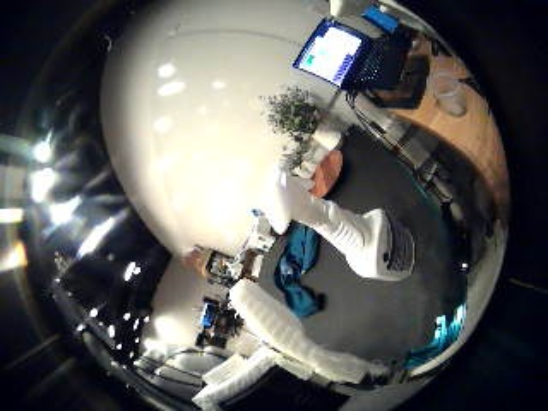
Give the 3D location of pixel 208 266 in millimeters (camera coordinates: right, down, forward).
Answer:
(-1314, 1285, 2317)

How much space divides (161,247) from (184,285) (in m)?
1.93

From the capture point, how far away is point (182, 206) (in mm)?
1604

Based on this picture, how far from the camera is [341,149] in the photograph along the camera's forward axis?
0.58 meters

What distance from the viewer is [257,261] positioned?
5.216 feet

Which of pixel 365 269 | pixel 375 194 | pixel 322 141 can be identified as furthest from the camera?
pixel 322 141

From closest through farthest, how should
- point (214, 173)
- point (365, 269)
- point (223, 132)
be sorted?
point (365, 269), point (223, 132), point (214, 173)

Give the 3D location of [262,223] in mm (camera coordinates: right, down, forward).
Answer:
(-83, 173, 1106)

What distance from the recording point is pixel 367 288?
0.20m

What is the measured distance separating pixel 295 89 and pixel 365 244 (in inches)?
27.70

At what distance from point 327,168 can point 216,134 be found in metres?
0.78

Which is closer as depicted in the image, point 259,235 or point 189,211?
point 259,235

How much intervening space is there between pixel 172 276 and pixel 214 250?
456.8cm

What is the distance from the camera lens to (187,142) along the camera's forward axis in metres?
0.91

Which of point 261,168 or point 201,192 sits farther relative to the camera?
point 201,192

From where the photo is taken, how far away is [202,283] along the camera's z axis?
4.75 meters

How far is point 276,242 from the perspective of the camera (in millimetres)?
972

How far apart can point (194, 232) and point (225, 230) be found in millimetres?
818

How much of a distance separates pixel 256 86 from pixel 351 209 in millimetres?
769

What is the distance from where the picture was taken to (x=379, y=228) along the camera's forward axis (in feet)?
0.41

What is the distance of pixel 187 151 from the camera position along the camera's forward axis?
0.97m

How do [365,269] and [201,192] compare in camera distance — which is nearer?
[365,269]

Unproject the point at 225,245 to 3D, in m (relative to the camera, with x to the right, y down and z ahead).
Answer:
(-0.843, 0.756, 2.173)
